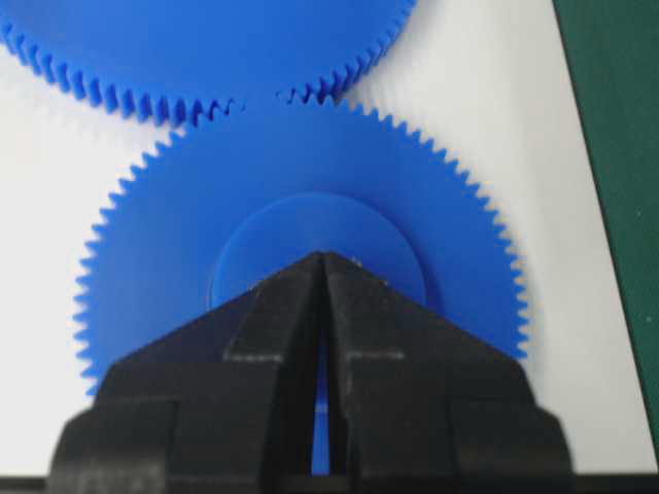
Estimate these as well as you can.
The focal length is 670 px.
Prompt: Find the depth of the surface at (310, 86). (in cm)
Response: approximately 18.3 cm

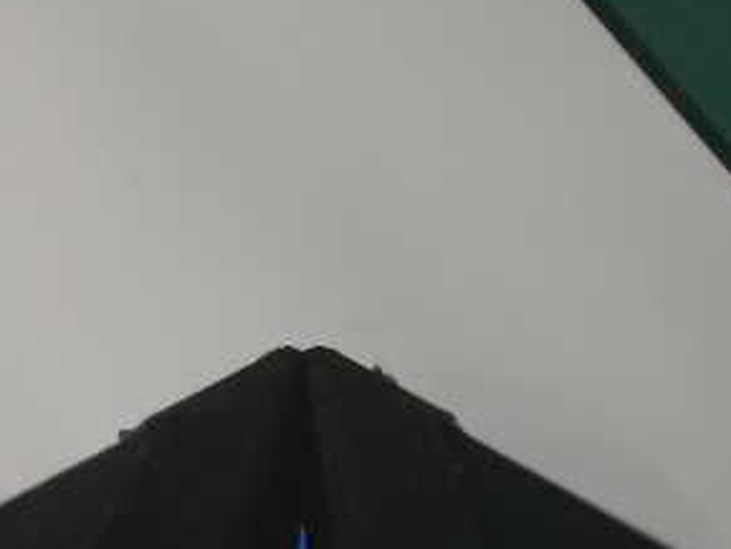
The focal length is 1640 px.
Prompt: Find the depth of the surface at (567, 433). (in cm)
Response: approximately 29.5 cm

